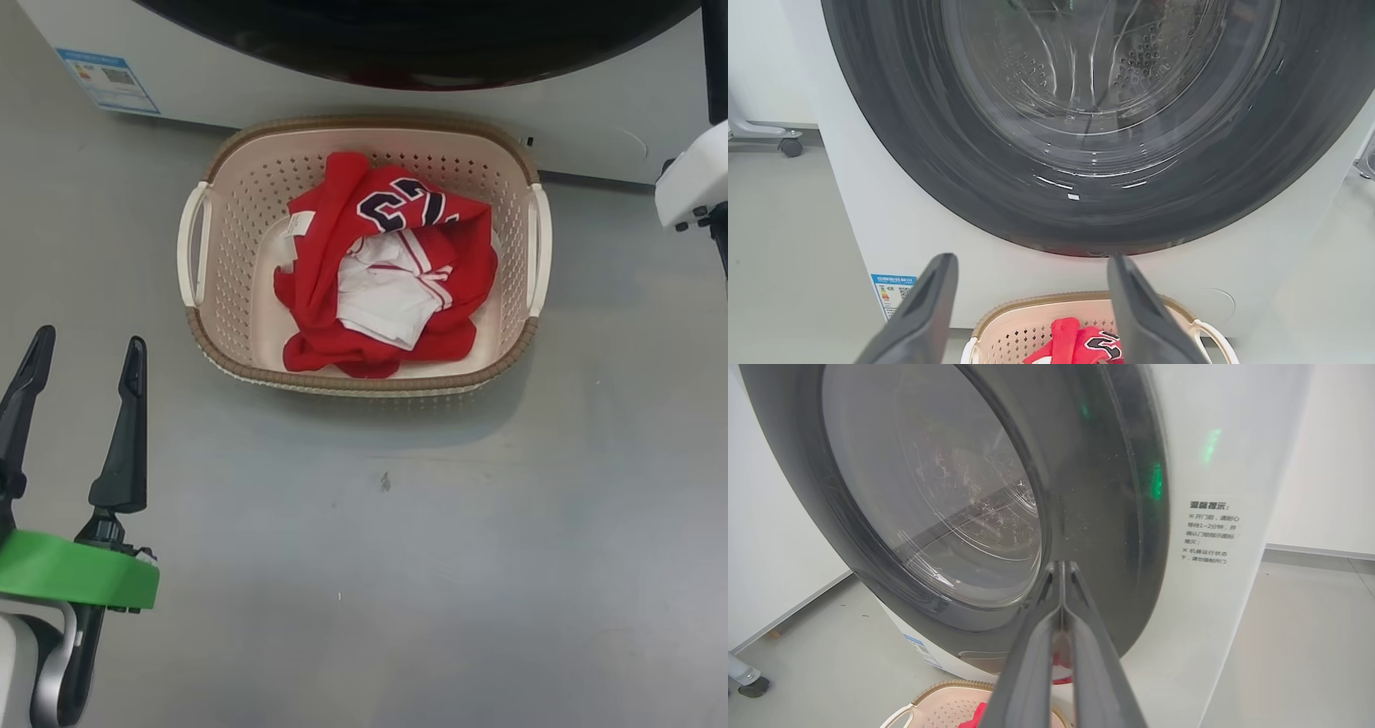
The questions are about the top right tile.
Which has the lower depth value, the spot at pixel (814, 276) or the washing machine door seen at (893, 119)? Closer: the washing machine door seen at (893, 119)
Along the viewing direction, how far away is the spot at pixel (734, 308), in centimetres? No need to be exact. I'd estimate 48 centimetres.
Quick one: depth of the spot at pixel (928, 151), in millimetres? Close to 393 millimetres.
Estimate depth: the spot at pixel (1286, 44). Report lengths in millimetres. 350 millimetres.
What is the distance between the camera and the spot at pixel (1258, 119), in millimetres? Maybe 372 millimetres.
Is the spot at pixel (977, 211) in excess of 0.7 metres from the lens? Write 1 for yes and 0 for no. 0
